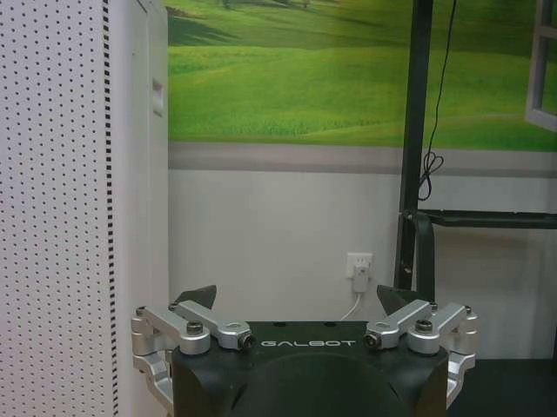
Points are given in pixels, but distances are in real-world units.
Operator: distance the spot at pixel (238, 288) and the spot at pixel (517, 236)
No need to be exact.
Robot: 941mm.
Operator: How far back from the lens is the spot at pixel (349, 82)? No need to be exact.
Robot: 1049mm.
Operator: Quick one: depth of the spot at pixel (238, 288)? No need to be exact.
Robot: 1113mm.
Operator: The spot at pixel (53, 24) nearer to the lens than the spot at pixel (213, 63)?
Robot: Yes.
Operator: Depth to the spot at pixel (426, 156), please. No need to be exact.
Robot: 1074mm.
Operator: Estimate depth: the spot at pixel (517, 236). No need to be exact.
Robot: 1139mm.
Operator: Distance of the spot at pixel (185, 50) from camera < 2000mm?
Robot: Yes.
